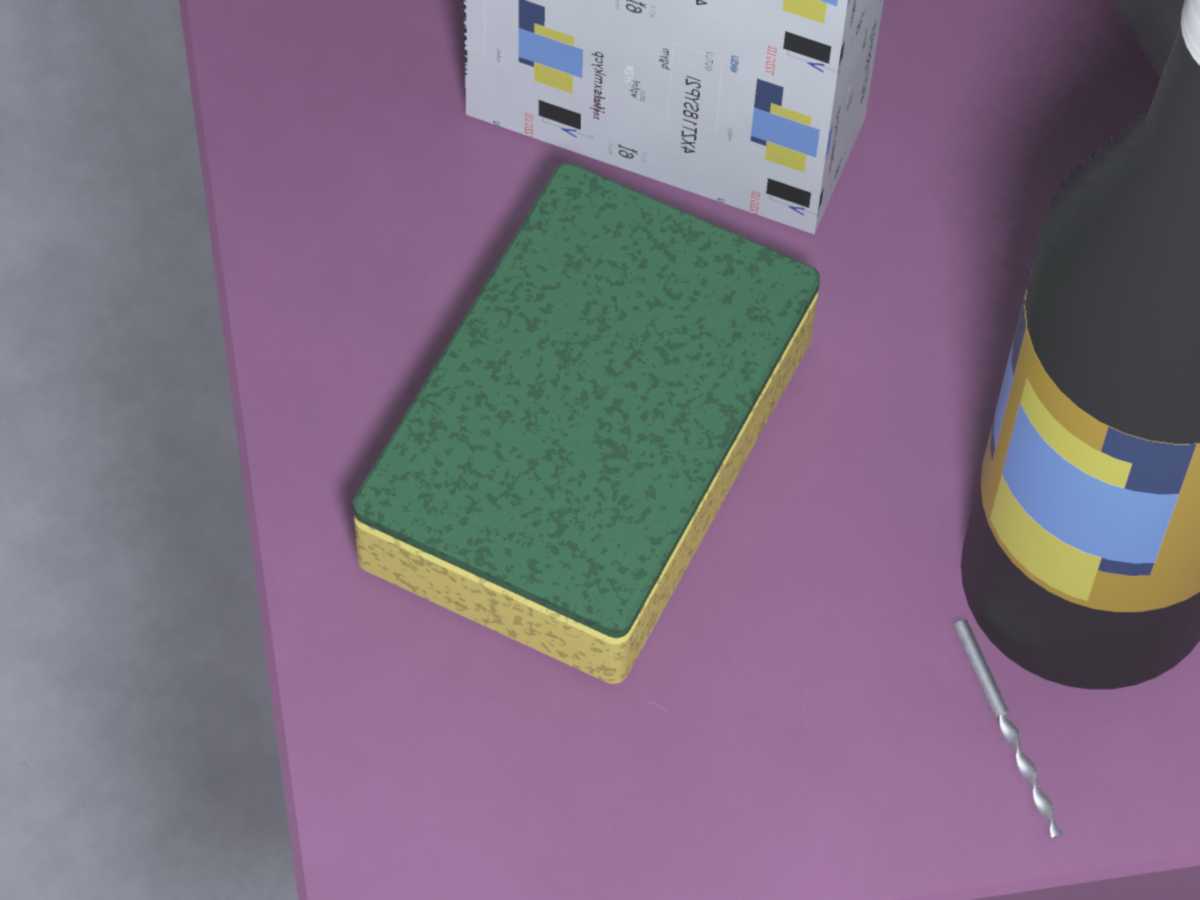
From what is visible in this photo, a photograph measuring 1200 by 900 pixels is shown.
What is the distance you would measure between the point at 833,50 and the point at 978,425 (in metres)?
0.102

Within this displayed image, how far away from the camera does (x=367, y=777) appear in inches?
30.49

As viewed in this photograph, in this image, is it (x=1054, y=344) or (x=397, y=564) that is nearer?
(x=1054, y=344)

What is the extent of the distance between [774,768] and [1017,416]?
0.355ft

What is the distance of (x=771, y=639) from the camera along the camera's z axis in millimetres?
794

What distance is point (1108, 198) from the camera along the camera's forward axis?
2.163 feet

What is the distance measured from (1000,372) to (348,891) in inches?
8.01

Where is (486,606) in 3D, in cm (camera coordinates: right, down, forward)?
(-2.6, 3.6, 78.2)

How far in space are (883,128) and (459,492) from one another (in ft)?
0.534

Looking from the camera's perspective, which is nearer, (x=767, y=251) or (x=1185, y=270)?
(x=1185, y=270)

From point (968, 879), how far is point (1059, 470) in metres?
0.105

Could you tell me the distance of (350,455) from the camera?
32.08 inches

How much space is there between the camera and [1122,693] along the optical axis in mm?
789

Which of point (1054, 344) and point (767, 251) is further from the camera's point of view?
point (767, 251)

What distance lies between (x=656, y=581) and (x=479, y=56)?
0.486 ft

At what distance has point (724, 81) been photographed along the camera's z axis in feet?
2.650

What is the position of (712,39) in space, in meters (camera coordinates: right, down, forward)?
(0.026, -0.095, 0.795)

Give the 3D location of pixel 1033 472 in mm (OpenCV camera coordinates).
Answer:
(91, 5, 726)

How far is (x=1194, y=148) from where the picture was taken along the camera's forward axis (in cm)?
63.0

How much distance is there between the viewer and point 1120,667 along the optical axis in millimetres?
779

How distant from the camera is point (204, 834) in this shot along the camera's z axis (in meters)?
1.481
